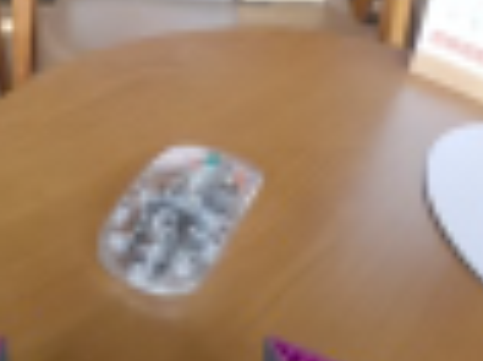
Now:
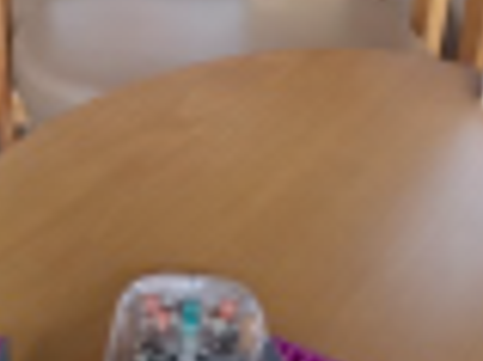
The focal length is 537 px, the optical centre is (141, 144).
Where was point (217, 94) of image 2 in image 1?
[202, 49]
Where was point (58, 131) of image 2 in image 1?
[86, 62]
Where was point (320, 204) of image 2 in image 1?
[271, 111]
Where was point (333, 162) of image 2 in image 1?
[283, 91]
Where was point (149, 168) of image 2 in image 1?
[151, 84]
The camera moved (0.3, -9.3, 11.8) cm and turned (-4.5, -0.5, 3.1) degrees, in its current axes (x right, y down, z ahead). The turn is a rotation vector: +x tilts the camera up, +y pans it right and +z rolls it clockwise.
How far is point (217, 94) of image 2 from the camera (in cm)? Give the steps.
Same point in image 1: (202, 49)
Lens distortion: small
Without the rotation = (202, 49) rotated by (4.5, 0.5, -3.1) degrees = (201, 1)
Disparity in y = 1 - 94 = -93 px
Pixels from centre = 1 - 144 = -143 px
Depth = (focal length × move down - pixels from centre × move ahead) / disparity = (537 × (-9.3) - (-143) × 11.8) / (-93) = (-4994.1 - (-1687.4)) / (-93) = -3306.7 / (-93) = 35.6 cm
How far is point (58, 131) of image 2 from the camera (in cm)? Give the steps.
Same point in image 1: (86, 62)
Lens distortion: small
Without the rotation = (86, 62) rotated by (4.5, 0.5, -3.1) degrees = (84, 21)
Disparity in y = 21 - 131 = -110 px
Pixels from centre = 21 - 144 = -123 px
Depth = (focal length × move down - pixels from centre × move ahead) / disparity = (537 × (-9.3) - (-123) × 11.8) / (-110) = (-4994.1 - (-1451.4)) / (-110) = -3542.7 / (-110) = 32.2 cm
